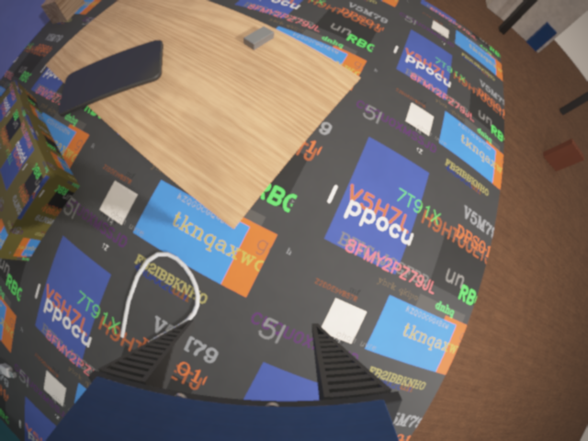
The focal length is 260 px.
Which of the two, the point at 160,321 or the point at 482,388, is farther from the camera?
the point at 482,388

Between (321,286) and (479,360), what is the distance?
1214 millimetres

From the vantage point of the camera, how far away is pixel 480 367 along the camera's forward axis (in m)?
0.883

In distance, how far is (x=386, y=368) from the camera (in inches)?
9.15

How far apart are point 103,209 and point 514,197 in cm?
162.1

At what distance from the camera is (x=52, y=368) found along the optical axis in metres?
0.182

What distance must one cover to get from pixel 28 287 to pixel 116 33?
1.237 ft

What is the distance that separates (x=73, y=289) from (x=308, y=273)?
25.5 centimetres

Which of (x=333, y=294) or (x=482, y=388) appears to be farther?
(x=482, y=388)

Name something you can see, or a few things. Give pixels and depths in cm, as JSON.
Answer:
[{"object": "block", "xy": [258, 38], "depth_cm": 26.7}, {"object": "phone", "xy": [112, 76], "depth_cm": 24.2}, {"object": "box", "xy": [28, 175], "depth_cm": 16.6}]

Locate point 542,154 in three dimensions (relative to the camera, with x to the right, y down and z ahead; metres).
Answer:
(1.697, -0.449, 1.180)

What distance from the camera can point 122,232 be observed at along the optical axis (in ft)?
0.739

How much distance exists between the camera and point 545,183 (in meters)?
1.136

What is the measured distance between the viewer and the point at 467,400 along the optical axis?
84.8 cm

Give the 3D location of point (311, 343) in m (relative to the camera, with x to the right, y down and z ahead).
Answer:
(0.017, 0.116, 0.230)

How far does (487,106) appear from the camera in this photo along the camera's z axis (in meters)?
0.318

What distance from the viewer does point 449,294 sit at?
254 mm

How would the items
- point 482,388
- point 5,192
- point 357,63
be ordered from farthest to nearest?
1. point 482,388
2. point 357,63
3. point 5,192
